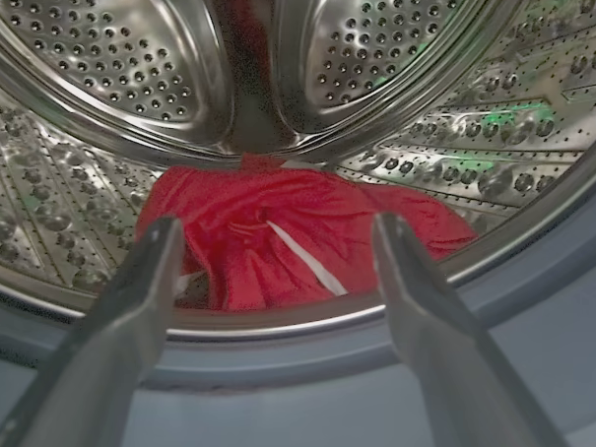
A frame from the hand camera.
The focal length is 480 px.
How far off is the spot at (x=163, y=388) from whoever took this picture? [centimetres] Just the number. 22
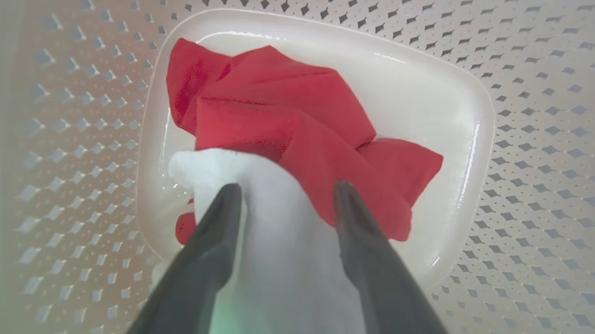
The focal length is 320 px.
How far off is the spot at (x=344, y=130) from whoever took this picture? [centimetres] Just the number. 20
